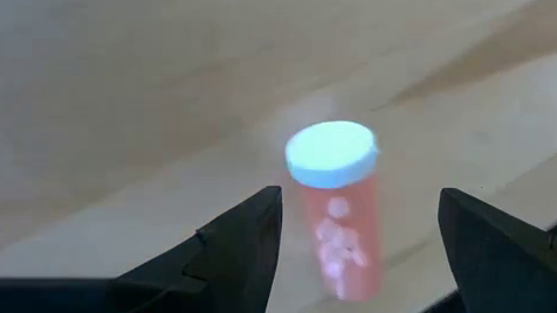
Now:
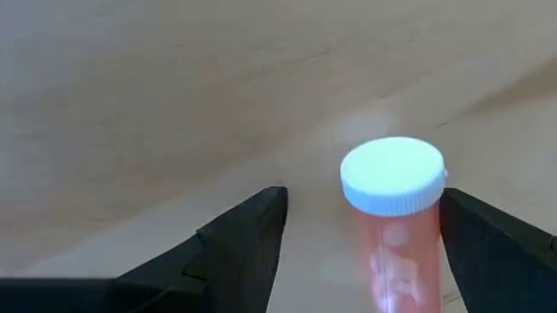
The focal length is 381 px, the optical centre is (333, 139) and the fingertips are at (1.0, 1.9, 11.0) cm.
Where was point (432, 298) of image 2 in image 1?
[373, 262]
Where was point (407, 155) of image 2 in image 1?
[345, 137]
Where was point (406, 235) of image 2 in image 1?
[347, 206]
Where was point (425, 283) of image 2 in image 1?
[365, 249]
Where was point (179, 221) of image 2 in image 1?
[143, 204]
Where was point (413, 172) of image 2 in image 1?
[350, 150]
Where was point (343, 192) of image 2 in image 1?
[289, 170]
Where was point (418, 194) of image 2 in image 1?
[353, 167]
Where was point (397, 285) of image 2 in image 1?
[342, 253]
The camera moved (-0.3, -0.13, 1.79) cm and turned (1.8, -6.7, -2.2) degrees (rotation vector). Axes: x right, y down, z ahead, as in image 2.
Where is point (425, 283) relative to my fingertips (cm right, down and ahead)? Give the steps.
Match in image 1: (365, 249)
Lens distortion: small
With the camera's turn undone = (365, 249) rotated by (-1.8, 6.7, 2.2) degrees = (406, 266)
Disparity in x = 406 - 425 = -19 px
Pixels from centre = 406 - 333 = 73 px
Depth = (focal length × move right - pixels from centre × move ahead) / disparity = (381 × (-0.3) - 73 × 1.79) / (-19) = (-114.3 - 130.67) / (-19) = -244.97 / (-19) = 12.9 cm
Right of the camera = (x - centre x) × depth / focal length = (425 - 333) × 12.9 / 381 = 3.1 cm
Down from the camera = (y - centre y) × depth / focal length = (283 - 139) × 12.9 / 381 = 4.9 cm
Offset = (right, down, depth) - fingertips = (3.1, 4.9, 12.9) - (1.0, 1.9, 11.0) = (2.1, 3.0, 1.9) cm
Between the fingers? no
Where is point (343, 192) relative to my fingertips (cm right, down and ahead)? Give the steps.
Match in image 1: (289, 170)
Lens distortion: small
With the camera's turn undone = (289, 170) rotated by (-1.8, 6.7, 2.2) degrees = (332, 181)
Disparity in x = 332 - 343 = -11 px
Pixels from centre = 332 - 333 = -1 px
Depth = (focal length × move right - pixels from centre × move ahead) / disparity = (381 × (-0.3) - (-1) × 1.79) / (-11) = (-114.3 - (-1.79)) / (-11) = -112.51 / (-11) = 10.2 cm
Right of the camera = (x - centre x) × depth / focal length = (343 - 333) × 10.2 / 381 = 0.3 cm
Down from the camera = (y - centre y) × depth / focal length = (192 - 139) × 10.2 / 381 = 1.4 cm
Offset = (right, down, depth) - fingertips = (0.3, 1.4, 10.2) - (1.0, 1.9, 11.0) = (-0.7, -0.5, -0.8) cm
Between the fingers? yes
